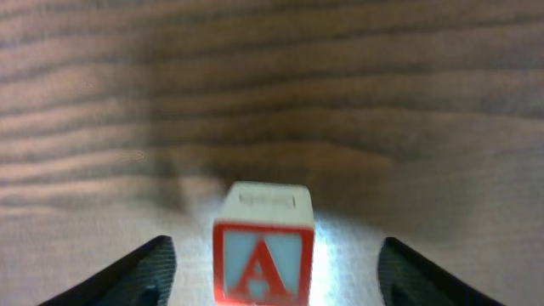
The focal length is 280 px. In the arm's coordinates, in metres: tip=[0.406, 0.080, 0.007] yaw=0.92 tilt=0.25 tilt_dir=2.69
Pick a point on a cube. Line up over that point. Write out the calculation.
Cube: at (263, 224)
Spot straight below the gripper: (270, 251)
Error right in the image ~ -0.001 m
Error up in the image ~ 0.016 m
Image right, in the arm's axes = (cos(yaw), sin(yaw)) = (cos(0.92), sin(0.92)) = (0.606, 0.796)
Image up, in the arm's axes = (-sin(yaw), cos(yaw)) = (-0.796, 0.606)
Move = error right * image right + error up * image up = -0.001 * (0.606, 0.796) + 0.016 * (-0.796, 0.606) = (-0.013, 0.009) m
Target = tip + move = (0.406, 0.080) + (-0.013, 0.009) = (0.393, 0.089) m
Length of the move = sqrt((-0.013)**2 + 0.009**2) = 0.016 m
Lined up already (within 0.02 m)? 0.016 < 0.02, so yes
